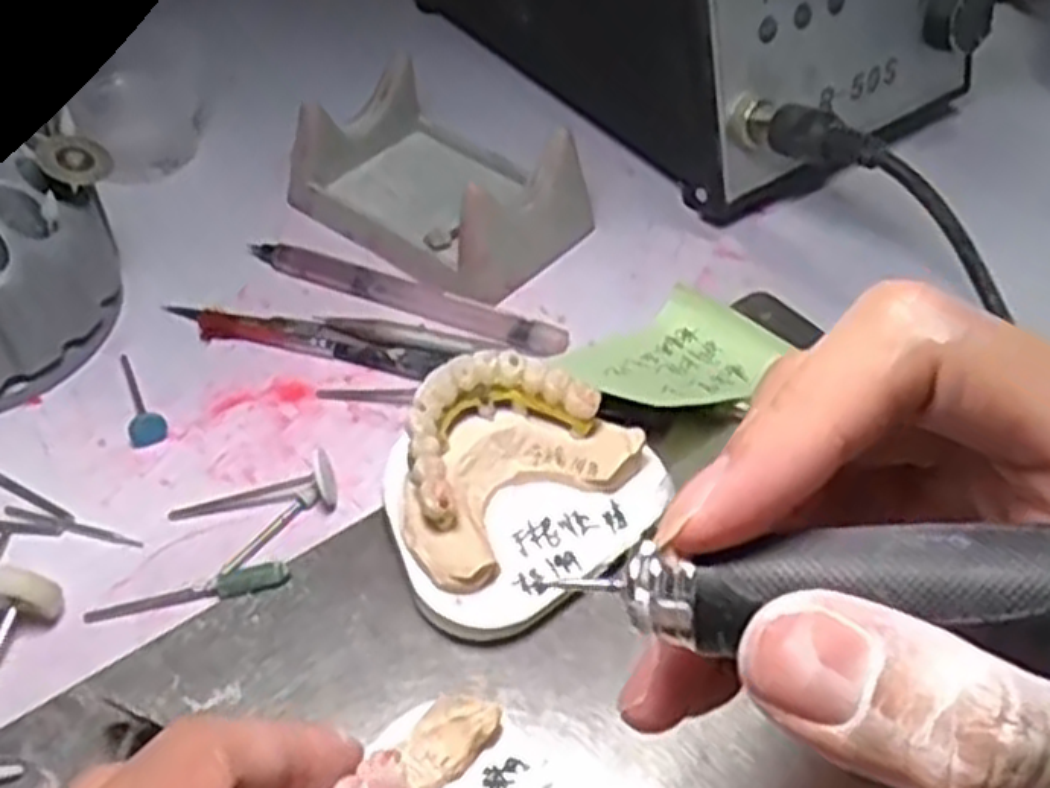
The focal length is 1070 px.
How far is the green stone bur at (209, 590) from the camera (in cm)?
28.6
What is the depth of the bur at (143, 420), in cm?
33.5
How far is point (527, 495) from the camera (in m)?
0.271
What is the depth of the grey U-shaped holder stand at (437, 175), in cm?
38.6
